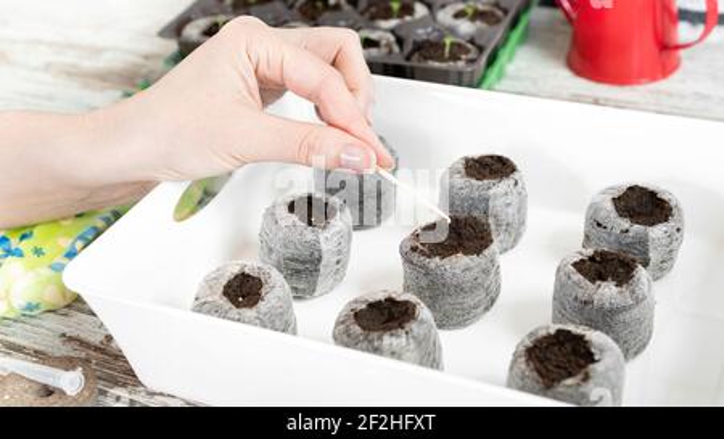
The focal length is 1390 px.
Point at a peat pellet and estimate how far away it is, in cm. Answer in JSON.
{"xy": [570, 365], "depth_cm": 53.1}
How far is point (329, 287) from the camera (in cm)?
62.9
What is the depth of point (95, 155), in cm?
60.9
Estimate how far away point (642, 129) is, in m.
0.65
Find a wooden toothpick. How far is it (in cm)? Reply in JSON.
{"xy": [412, 192], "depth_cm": 61.5}
